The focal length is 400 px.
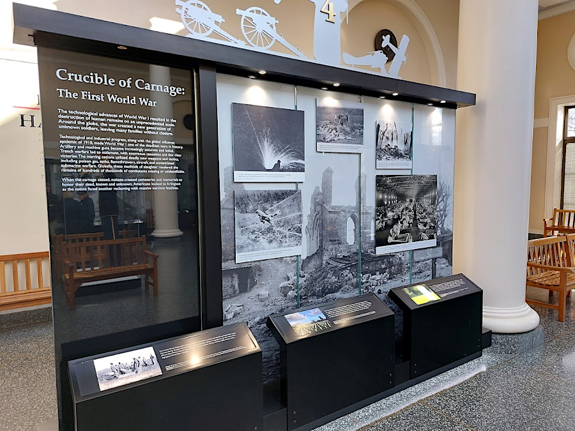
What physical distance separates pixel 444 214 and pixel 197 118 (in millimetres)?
2811

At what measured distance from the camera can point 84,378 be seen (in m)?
2.01

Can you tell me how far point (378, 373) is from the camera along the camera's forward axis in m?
3.02

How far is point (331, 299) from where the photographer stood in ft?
11.0

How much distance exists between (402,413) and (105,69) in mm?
2987

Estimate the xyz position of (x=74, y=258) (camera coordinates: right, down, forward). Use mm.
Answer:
(-1159, 236, 2170)

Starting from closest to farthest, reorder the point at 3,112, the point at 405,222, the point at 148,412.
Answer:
the point at 148,412 < the point at 405,222 < the point at 3,112

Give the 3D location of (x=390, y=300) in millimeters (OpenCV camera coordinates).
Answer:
(971, 805, 3777)

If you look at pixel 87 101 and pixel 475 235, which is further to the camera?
pixel 475 235

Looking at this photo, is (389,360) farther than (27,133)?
No

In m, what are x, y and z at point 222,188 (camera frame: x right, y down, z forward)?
(-0.45, -0.19, 2.72)

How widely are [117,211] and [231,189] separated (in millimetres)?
768

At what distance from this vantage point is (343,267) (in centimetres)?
340

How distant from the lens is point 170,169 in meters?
2.46

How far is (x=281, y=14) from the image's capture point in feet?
19.4

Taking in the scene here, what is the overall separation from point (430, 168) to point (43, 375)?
4.04 m

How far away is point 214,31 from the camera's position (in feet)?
8.63

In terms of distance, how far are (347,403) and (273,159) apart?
6.02 feet

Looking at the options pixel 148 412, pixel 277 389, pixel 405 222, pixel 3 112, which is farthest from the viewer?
pixel 3 112

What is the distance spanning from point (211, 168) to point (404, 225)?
2068 mm

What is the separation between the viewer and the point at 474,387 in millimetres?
3230

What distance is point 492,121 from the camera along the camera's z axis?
4137 mm
